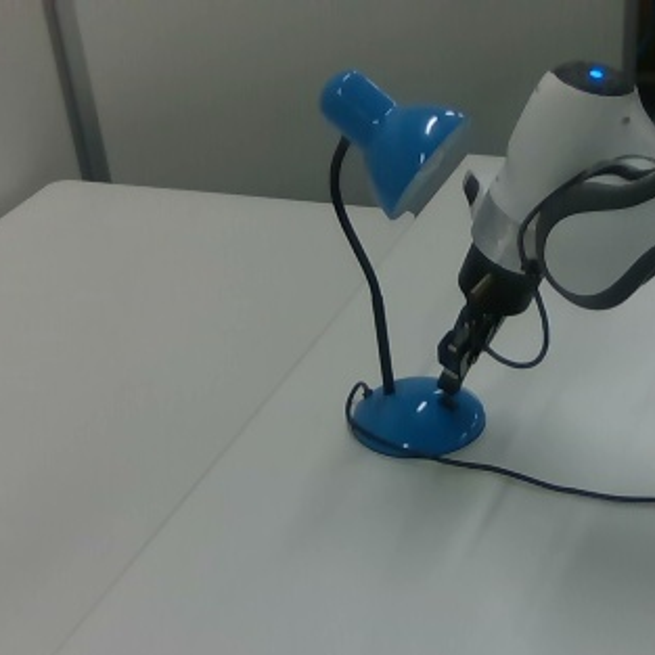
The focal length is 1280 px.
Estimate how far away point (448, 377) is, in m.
1.271
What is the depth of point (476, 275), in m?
1.167
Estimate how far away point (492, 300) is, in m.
1.171
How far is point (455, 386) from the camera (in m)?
1.282
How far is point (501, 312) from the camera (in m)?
1.180
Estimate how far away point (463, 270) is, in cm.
118.4
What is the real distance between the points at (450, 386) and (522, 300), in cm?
13.6
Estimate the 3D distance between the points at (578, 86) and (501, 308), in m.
0.221
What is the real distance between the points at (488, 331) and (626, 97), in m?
0.261
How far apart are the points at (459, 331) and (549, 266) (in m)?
0.195
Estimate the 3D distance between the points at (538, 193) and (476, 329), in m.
0.154
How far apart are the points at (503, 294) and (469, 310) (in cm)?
3.9
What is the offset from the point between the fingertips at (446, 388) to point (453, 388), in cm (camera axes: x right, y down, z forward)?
0.6, 0.1, -1.3
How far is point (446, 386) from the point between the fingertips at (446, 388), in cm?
1.7
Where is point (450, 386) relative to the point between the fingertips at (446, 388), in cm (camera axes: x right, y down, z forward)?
0.3, 0.0, -2.2
